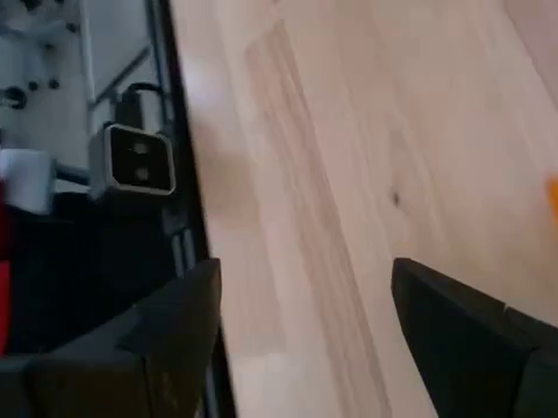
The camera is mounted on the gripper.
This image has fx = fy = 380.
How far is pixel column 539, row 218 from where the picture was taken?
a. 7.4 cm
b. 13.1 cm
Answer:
b
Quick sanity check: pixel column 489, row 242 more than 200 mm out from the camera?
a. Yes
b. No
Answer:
b
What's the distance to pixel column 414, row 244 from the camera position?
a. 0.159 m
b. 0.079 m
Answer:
a
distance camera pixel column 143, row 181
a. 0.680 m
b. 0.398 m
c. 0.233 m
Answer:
c
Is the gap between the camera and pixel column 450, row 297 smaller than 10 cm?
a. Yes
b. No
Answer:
a
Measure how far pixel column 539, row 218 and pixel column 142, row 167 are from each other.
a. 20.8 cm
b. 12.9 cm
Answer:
a
